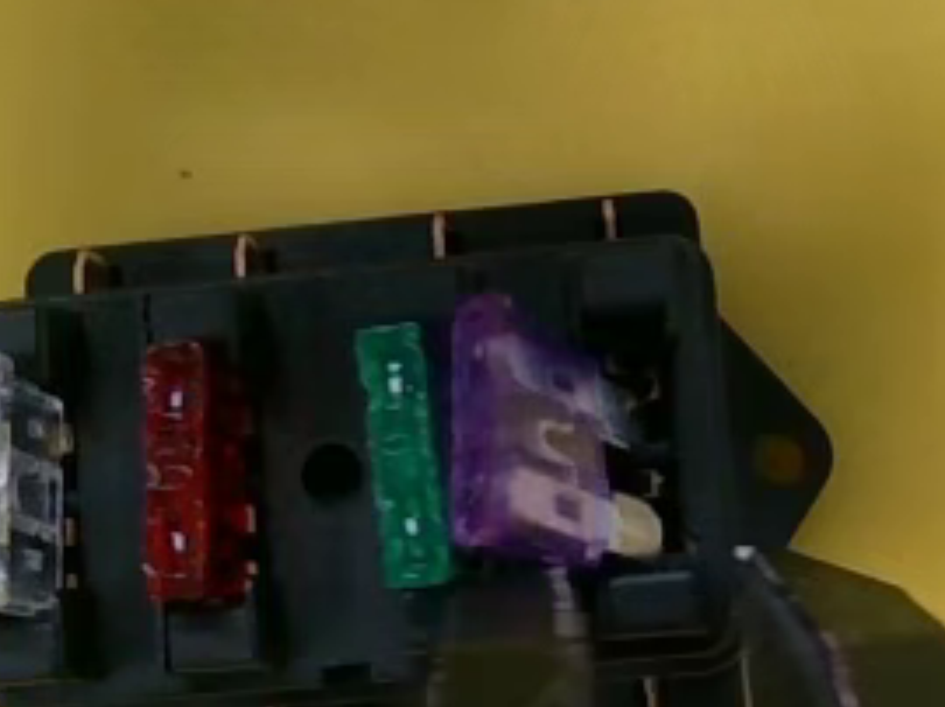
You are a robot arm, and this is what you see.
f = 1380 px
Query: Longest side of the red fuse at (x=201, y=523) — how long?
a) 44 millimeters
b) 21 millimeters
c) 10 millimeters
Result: b
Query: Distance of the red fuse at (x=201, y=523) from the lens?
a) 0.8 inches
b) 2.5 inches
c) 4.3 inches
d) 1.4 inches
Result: c
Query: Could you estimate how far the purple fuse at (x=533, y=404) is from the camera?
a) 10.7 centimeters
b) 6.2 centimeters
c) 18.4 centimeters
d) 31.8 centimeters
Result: a
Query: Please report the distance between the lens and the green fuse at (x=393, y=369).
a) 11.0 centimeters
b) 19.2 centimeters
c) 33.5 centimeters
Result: a
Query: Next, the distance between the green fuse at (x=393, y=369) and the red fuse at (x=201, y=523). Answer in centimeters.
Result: 2.0 centimeters
